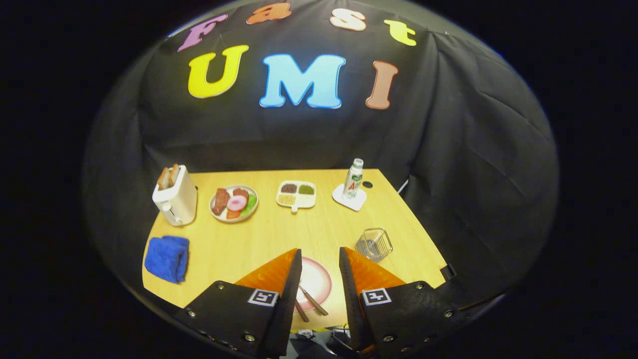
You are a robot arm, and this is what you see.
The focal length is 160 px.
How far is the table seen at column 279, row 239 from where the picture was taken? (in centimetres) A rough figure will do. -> 50 centimetres from the camera.
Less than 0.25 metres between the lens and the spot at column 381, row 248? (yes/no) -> no
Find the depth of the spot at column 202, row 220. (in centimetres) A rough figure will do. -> Its depth is about 49 centimetres.
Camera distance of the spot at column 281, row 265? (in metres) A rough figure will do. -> About 0.11 metres.
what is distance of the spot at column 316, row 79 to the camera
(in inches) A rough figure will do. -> The depth is 21 inches.
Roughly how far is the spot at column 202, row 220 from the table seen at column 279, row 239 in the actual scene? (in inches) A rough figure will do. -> 13 inches
